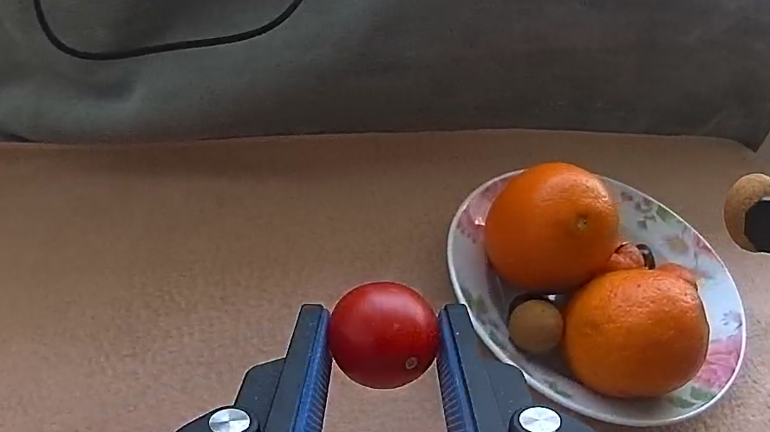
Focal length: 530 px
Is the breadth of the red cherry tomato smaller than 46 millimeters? yes
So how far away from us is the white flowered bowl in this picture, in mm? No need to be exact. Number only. 313
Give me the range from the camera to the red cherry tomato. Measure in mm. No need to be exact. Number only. 106
